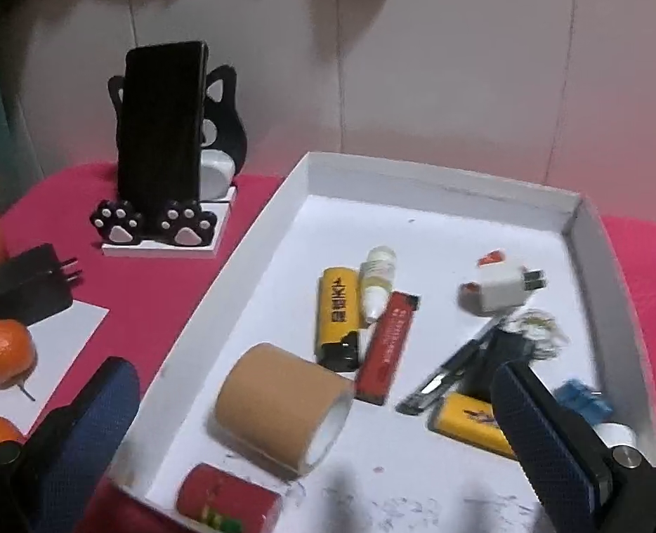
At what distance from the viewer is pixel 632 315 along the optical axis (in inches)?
8.70

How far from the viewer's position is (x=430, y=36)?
1.014 ft

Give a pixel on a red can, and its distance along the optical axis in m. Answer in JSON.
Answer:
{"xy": [228, 501], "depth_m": 0.162}

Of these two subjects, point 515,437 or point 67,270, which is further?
point 67,270

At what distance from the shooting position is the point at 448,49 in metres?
0.313

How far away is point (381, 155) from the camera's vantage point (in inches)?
15.17

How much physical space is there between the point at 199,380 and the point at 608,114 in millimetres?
390

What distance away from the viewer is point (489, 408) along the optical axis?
0.693 ft

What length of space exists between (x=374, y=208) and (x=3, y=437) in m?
0.330

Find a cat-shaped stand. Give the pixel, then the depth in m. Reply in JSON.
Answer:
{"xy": [227, 122], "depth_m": 0.349}

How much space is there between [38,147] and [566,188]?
1.972 feet

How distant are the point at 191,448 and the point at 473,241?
0.258 metres

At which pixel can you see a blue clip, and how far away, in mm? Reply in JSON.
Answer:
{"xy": [587, 399], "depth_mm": 207}

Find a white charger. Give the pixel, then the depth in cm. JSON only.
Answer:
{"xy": [496, 287], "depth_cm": 26.2}

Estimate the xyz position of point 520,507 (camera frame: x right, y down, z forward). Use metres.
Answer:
(0.097, 0.121, 0.177)

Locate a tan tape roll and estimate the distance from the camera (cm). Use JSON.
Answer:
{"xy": [281, 406], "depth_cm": 17.9}

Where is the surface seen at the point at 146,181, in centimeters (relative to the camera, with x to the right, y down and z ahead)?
(-14.5, -6.7, 31.9)

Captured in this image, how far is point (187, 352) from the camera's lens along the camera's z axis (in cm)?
22.1

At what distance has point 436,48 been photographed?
0.314 m

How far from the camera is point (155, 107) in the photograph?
0.313m

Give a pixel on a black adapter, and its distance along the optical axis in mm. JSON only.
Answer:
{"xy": [29, 280], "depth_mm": 250}

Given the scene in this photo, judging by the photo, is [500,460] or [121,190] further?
[121,190]
